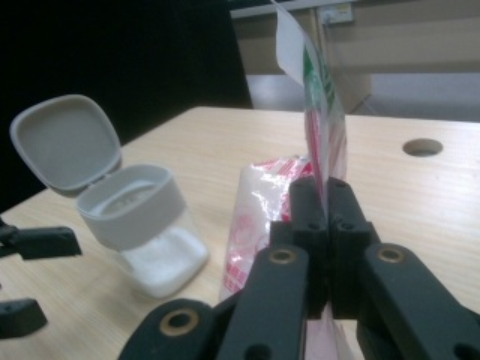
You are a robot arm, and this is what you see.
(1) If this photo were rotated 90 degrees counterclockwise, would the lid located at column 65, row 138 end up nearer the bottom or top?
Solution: Bottom.
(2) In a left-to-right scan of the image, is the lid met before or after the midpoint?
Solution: Before.
